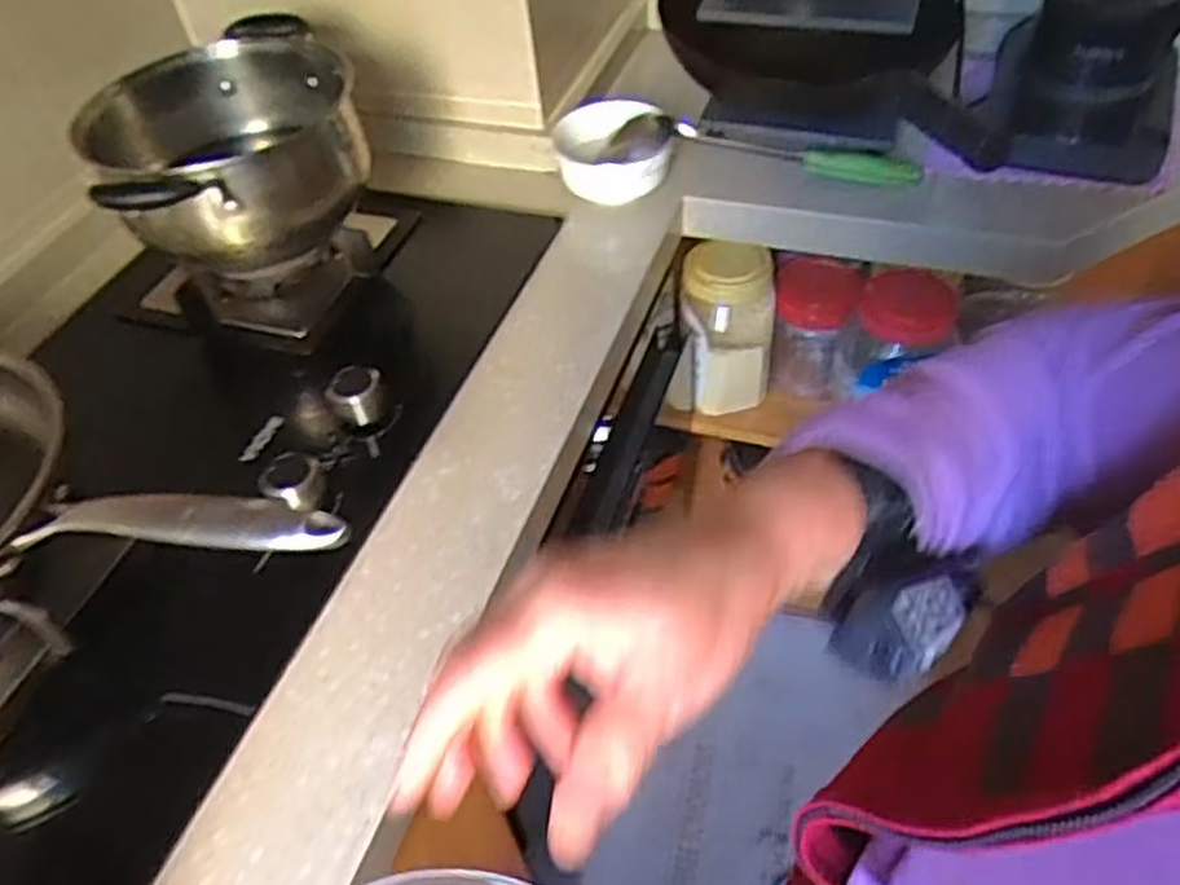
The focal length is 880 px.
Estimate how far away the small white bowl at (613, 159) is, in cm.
92.3
